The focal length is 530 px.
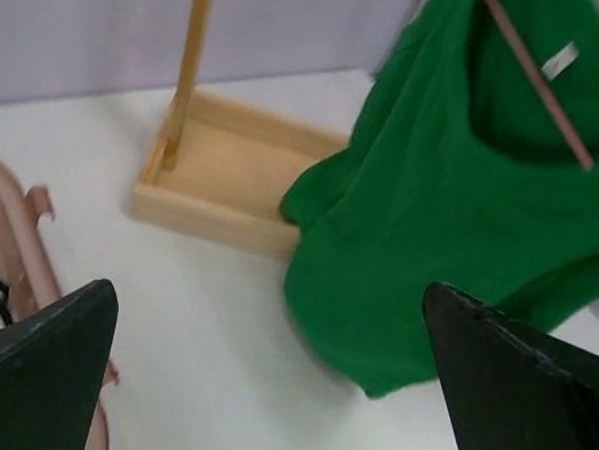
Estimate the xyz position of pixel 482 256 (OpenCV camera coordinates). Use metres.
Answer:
(0.124, 0.021, 0.361)

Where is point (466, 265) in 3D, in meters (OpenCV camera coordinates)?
(0.117, 0.028, 0.374)

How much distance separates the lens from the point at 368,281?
457 millimetres

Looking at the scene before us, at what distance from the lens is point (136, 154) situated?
729 millimetres

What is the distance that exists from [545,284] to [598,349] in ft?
1.716

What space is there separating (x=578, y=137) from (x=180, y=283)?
1.480 ft

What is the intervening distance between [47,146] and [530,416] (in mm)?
718

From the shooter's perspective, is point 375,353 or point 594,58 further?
point 375,353

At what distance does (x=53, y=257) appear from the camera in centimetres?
58.2

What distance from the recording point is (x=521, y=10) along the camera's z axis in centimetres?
30.4

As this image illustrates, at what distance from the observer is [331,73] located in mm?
1040

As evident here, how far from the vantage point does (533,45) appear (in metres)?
0.303

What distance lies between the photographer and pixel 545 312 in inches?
13.99

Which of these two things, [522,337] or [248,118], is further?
[248,118]

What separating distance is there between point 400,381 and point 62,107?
593 millimetres

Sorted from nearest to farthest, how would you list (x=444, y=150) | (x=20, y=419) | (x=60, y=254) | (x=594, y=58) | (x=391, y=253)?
(x=20, y=419), (x=594, y=58), (x=444, y=150), (x=391, y=253), (x=60, y=254)

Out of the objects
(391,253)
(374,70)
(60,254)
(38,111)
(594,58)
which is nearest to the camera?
(594,58)

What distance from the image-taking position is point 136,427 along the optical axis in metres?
0.494

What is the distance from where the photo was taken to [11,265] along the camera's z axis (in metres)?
0.493

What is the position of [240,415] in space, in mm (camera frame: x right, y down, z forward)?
(-60, 194, 535)

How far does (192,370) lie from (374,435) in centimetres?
20.8

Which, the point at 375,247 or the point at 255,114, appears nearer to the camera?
the point at 375,247

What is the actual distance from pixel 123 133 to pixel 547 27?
0.600 metres
